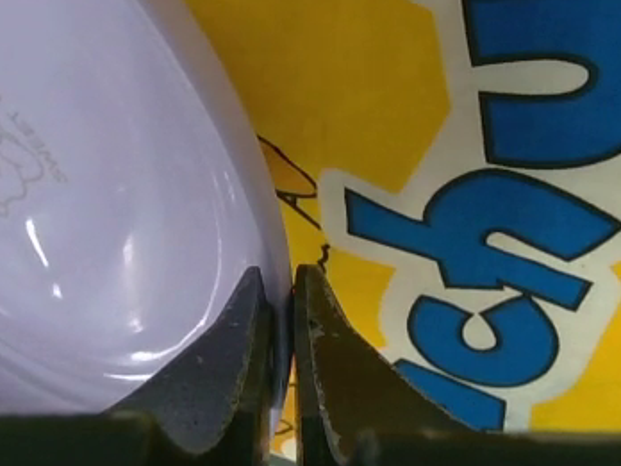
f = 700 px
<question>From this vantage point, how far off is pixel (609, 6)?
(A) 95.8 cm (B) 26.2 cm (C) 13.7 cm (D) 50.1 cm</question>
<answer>C</answer>
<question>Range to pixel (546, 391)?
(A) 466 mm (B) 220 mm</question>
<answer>B</answer>
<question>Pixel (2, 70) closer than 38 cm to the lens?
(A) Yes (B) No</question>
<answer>A</answer>
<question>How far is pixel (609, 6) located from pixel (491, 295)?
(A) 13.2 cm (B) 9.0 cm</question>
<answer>B</answer>
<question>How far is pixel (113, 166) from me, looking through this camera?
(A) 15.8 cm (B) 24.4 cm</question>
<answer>A</answer>
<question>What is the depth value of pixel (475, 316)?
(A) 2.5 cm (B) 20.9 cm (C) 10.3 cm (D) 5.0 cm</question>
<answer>B</answer>
